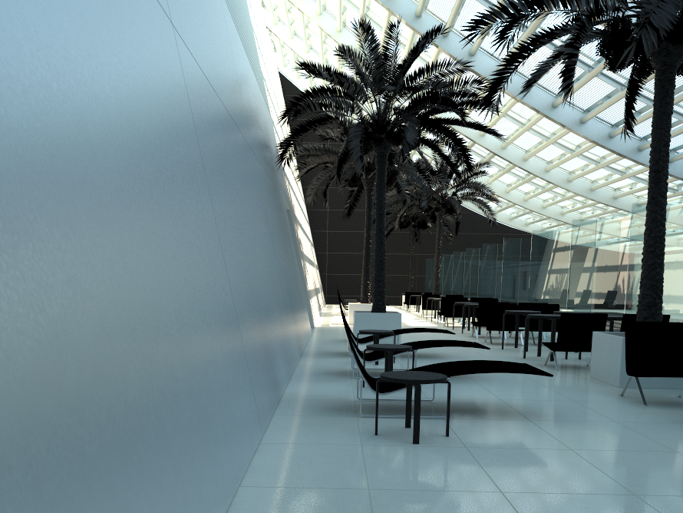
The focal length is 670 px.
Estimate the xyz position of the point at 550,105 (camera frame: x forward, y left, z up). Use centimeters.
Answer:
(2088, -616, 435)

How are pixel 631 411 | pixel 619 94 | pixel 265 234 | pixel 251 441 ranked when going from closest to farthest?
pixel 251 441, pixel 631 411, pixel 265 234, pixel 619 94

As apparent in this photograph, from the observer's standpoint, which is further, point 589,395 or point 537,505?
point 589,395

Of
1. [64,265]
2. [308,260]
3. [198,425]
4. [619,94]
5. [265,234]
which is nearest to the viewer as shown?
[64,265]

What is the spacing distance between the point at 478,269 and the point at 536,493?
2198cm

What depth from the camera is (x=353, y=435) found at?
5.45m

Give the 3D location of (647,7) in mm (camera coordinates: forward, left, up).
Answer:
(7539, -3168, 2536)

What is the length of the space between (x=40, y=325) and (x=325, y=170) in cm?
1872

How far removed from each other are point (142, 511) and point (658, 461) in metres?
4.01

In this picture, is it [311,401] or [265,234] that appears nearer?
[311,401]

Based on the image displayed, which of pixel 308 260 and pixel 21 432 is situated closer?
pixel 21 432

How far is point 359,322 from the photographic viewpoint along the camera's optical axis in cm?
1416

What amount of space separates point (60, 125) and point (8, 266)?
82 cm

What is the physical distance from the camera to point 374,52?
13.9 metres

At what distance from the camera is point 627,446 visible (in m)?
5.26

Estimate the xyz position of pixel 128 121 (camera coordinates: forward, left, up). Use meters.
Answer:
(3.39, 1.04, 0.65)

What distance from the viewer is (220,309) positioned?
15.5 ft

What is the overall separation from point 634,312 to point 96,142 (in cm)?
1049

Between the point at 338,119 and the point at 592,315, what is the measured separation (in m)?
6.85

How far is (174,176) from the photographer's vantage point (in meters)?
4.19

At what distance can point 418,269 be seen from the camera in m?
39.5

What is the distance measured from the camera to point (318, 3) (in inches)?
1026

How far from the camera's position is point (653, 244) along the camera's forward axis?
9036 mm
